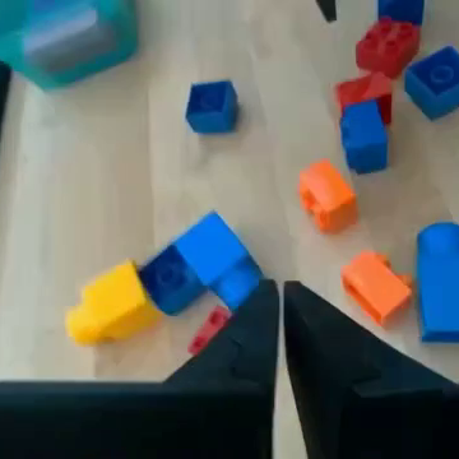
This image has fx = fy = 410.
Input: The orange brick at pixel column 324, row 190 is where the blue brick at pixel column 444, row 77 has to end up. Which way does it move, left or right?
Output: Left
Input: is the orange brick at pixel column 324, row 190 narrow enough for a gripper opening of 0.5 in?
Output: No
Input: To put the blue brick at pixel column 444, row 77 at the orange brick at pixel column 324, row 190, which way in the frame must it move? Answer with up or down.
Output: Down
